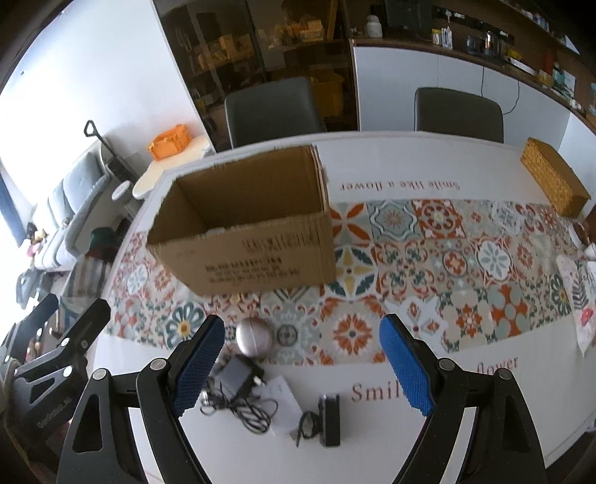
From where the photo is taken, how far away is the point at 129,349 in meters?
0.334

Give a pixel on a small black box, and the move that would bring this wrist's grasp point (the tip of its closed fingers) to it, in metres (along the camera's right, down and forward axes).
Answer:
[330,419], offset (0.032, 0.153, 0.089)

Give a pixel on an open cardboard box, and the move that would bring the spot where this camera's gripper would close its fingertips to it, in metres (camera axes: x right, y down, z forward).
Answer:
[253,238], offset (-0.051, -0.055, 0.104)

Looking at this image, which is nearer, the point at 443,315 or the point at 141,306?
the point at 443,315

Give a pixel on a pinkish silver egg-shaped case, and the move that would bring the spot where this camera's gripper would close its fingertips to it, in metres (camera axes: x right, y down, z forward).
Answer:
(254,336), offset (-0.064, 0.071, 0.161)

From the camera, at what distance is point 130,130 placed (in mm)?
1296

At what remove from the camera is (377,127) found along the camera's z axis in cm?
95.6

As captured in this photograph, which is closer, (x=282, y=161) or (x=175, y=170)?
(x=282, y=161)

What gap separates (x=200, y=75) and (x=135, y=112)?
2.806ft

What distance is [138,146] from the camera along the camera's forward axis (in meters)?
1.431

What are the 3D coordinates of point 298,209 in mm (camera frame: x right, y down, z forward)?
(-6, -83, 397)

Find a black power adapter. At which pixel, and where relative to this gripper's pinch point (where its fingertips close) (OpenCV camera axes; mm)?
(238, 374), offset (-83, 117, 133)

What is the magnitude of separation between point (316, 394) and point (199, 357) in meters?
0.232

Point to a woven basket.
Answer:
(555, 182)

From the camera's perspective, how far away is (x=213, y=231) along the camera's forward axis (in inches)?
15.68

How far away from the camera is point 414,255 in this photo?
0.342m

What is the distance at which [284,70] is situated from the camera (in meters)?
0.878

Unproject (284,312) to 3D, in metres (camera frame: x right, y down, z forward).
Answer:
(-0.025, 0.083, 0.333)

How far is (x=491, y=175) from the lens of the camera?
413 millimetres

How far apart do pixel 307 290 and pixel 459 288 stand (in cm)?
24.4

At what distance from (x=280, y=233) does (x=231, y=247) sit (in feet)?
0.192

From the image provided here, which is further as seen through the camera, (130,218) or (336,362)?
(130,218)
